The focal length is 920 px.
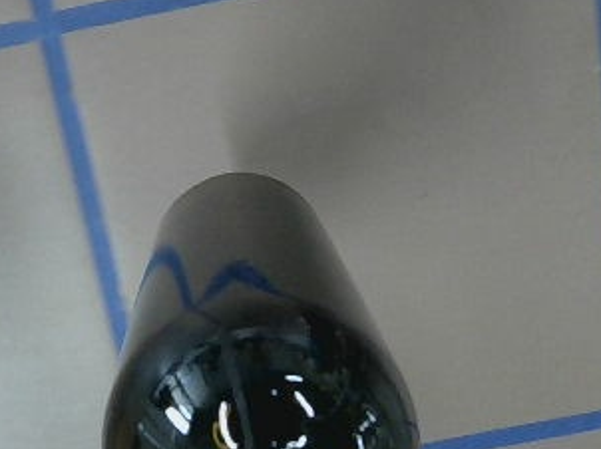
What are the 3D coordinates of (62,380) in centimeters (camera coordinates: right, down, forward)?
(-11.5, 7.5, 43.4)

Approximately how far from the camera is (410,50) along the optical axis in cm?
41.9

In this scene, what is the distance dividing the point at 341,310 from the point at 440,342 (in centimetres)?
25.0

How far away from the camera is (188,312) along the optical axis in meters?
0.209

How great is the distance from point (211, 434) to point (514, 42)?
29.1cm

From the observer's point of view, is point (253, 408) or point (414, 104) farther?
point (414, 104)

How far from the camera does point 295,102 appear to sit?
418 millimetres

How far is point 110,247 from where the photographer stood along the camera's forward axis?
1.387 ft

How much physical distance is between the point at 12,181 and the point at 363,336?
0.846 feet

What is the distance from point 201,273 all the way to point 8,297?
0.224 metres

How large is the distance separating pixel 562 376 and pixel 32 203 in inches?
10.55

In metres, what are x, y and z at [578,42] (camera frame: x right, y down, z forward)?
(0.123, -0.081, 0.426)

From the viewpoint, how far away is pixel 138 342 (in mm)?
211

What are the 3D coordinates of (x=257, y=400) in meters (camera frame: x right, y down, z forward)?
(-0.009, 0.036, 0.186)

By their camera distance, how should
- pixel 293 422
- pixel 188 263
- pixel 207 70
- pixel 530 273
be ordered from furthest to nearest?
pixel 530 273
pixel 207 70
pixel 188 263
pixel 293 422

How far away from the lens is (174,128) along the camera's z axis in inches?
16.32

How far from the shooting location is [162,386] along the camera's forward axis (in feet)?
0.636

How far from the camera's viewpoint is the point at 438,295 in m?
0.445

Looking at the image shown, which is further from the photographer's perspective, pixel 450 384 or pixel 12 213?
pixel 450 384

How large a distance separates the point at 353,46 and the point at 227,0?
5.9 cm

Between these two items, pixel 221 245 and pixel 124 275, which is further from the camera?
pixel 124 275

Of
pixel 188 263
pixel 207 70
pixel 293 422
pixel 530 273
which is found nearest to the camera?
pixel 293 422

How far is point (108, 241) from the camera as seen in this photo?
422 mm
